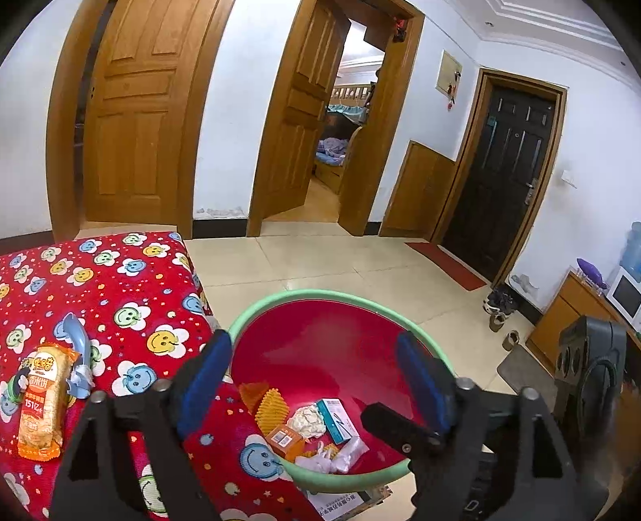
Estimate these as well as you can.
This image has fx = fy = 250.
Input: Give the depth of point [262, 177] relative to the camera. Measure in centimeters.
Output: 142.5 cm
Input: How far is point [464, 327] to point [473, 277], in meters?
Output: 0.915 m
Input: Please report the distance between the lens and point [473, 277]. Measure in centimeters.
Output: 197.1 cm
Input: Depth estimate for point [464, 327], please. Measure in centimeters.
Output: 127.3 cm
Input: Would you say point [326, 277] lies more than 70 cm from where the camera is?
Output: yes
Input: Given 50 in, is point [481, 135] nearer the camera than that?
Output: no
